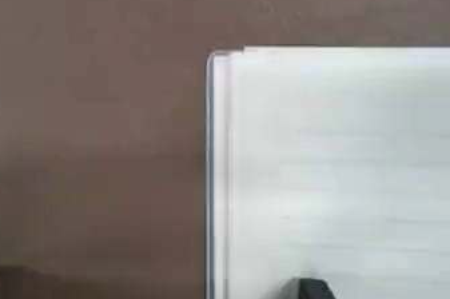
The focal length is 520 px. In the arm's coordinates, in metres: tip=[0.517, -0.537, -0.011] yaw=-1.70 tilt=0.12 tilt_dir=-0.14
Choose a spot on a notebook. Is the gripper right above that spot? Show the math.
Notebook: pixel (422, 180)
Going straight down, the gripper lands at: (147, 283)
Offset right in the image ≈ 0.078 m
Offset up in the image ≈ 0.031 m
Image right, in the arm's axes = (cos(yaw), sin(yaw)) = (cos(-1.70), sin(-1.70)) = (-0.129, -0.992)
Image up, in the arm's axes = (-sin(yaw), cos(yaw)) = (0.992, -0.129)
Move = offset right × image right + offset up × image up = 0.078 × (-0.129, -0.992) + 0.031 × (0.992, -0.129) = (0.021, -0.081) m
New position = tip + move = (0.517, -0.537) + (0.021, -0.081) = (0.538, -0.618) m
Length of the move = √(0.021² + (-0.081)²) = 0.084 m
Lined up (within 0.02 m)? 0.084 ≥ 0.02, so no
